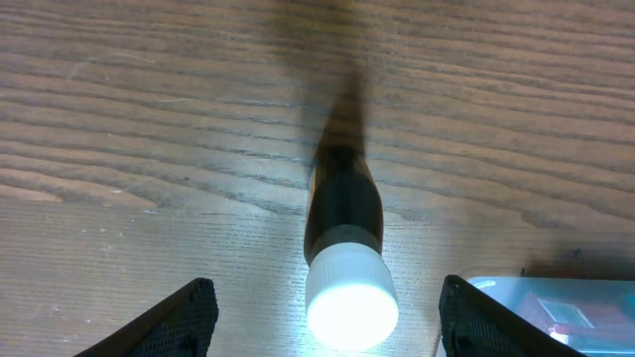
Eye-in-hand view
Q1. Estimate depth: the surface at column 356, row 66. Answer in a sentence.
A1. Its depth is about 0.179 m.

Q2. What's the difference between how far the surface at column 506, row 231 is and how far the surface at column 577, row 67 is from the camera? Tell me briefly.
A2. Estimated 0.038 m.

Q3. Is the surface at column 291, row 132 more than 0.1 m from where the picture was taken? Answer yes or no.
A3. Yes

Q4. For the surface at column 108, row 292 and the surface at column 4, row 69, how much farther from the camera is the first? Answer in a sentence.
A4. It's 0.056 m deeper.

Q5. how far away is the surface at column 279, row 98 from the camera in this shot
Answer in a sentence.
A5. The surface at column 279, row 98 sits about 0.185 m away.

